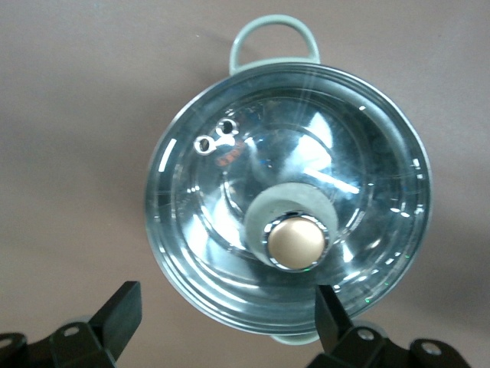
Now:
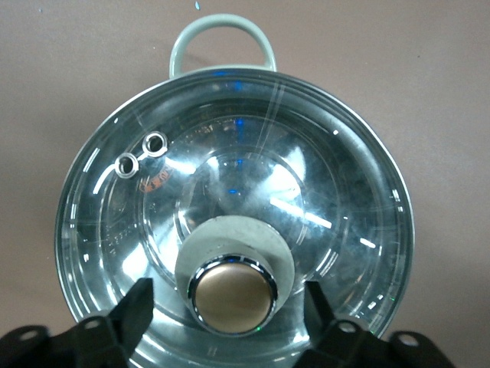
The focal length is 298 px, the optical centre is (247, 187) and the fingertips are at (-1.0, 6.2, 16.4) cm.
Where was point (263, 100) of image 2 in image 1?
[306, 87]
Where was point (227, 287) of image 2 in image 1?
[292, 235]
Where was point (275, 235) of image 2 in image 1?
[323, 197]
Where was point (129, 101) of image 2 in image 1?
[204, 92]
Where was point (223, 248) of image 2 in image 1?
[286, 207]
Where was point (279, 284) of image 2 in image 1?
[328, 234]
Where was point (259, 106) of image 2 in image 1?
[297, 89]
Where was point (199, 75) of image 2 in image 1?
[258, 69]
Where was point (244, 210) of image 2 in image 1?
[284, 179]
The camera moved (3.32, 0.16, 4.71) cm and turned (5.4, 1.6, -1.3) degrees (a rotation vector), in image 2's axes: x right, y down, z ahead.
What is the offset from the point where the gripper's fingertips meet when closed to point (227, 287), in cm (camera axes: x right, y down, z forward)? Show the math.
Same point in image 1: (292, 235)
Lens distortion: small
With the camera's turn undone = (292, 235) rotated by (-5.4, -1.6, 1.3) degrees = (283, 265)
Shift in x = 283 - 227 = 56 px
Pixels from centre = 283 - 247 = 36 px
Depth = (focal length * move right - pixels from centre * move ahead) / shift = (298 * 3.32 - 36 * 4.71) / 56 = (989.36 - 169.56) / 56 = 819.8 / 56 = 14.6 cm
Right of the camera = (x - centre x) * depth / focal length = (227 - 247) * 14.6 / 298 = -1.0 cm
Down from the camera = (y - centre y) * depth / focal length = (287 - 187) * 14.6 / 298 = 4.9 cm
From the fingertips = (right, down, depth) - fingertips = (-1.0, 4.9, 14.6) - (-1.0, 6.2, 16.4) = (0.0, -1.3, -1.8) cm
Between the fingers? maybe
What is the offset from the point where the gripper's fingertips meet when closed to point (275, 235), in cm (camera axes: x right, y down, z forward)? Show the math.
Same point in image 1: (323, 197)
Lens distortion: small
With the camera's turn undone = (323, 197) rotated by (-5.4, -1.6, 1.3) degrees = (314, 227)
Shift in x = 314 - 275 = 39 px
Pixels from centre = 314 - 247 = 67 px
Depth = (focal length * move right - pixels from centre * move ahead) / shift = (298 * 3.32 - 67 * 4.71) / 39 = (989.36 - 315.57) / 39 = 673.79 / 39 = 17.3 cm
Right of the camera = (x - centre x) * depth / focal length = (275 - 247) * 17.3 / 298 = 1.6 cm
Down from the camera = (y - centre y) * depth / focal length = (235 - 187) * 17.3 / 298 = 2.8 cm
From the fingertips = (right, down, depth) - fingertips = (1.6, 2.8, 17.3) - (-1.0, 6.2, 16.4) = (2.6, -3.4, 0.9) cm
Between the fingers? no
